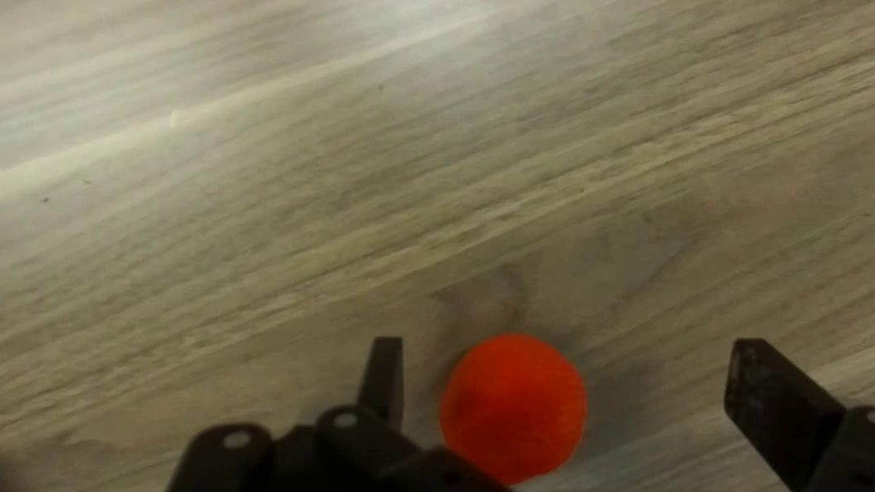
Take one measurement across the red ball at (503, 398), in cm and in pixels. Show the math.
Real span ≈ 4.1 cm
Edges: (457, 367), (574, 447)
Span in the image = √((574 − 457)² + (447 − 367)²) = 142 px
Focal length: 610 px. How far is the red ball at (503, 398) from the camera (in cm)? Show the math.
Distance from the camera = focal length × real span / span in the image = 610 × 4.1 / 142 = 17.6 cm
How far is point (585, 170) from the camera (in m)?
0.20
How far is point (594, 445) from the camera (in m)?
0.21
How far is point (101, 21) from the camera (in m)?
0.18
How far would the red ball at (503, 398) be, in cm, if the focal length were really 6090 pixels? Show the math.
Distance from the camera = focal length × real span / span in the image = 6090 × 4.1 / 142 = 175.8 cm
